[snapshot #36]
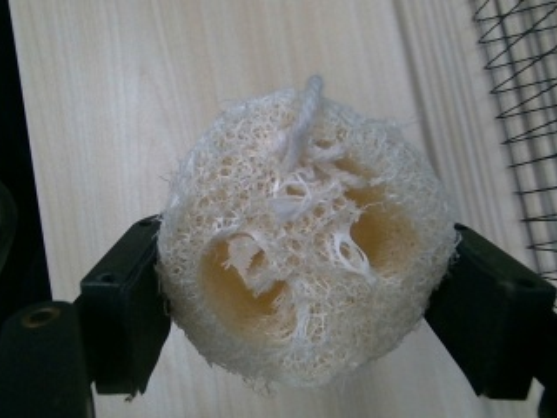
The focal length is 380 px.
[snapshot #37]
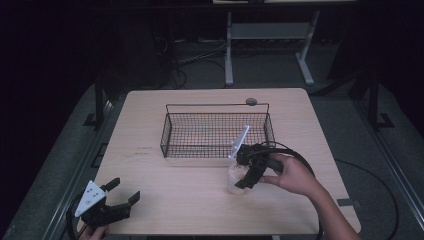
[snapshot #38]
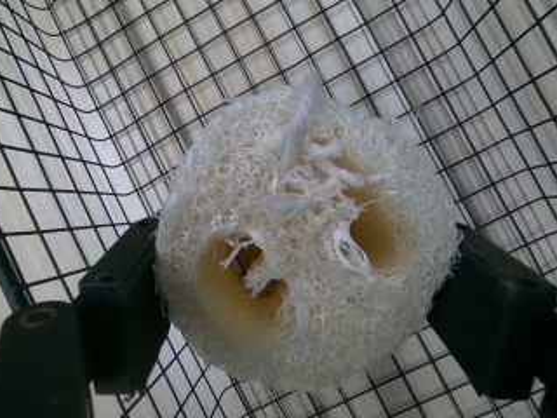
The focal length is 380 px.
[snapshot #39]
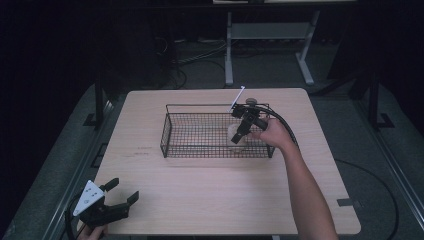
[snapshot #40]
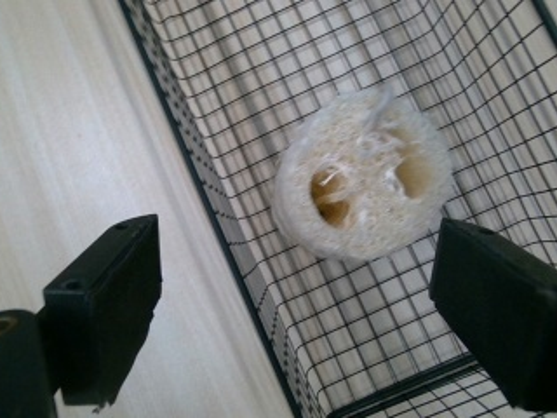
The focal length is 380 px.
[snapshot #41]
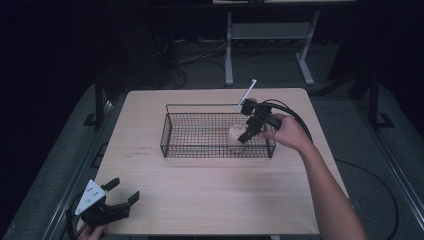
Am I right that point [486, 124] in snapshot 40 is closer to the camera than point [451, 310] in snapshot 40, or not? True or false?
false
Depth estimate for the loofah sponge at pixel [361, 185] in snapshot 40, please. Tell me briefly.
I'd say 13.8 cm.
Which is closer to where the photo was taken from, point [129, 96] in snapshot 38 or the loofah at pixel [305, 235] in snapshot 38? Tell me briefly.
I'd say the loofah at pixel [305, 235] in snapshot 38.
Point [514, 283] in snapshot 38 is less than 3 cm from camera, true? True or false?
false
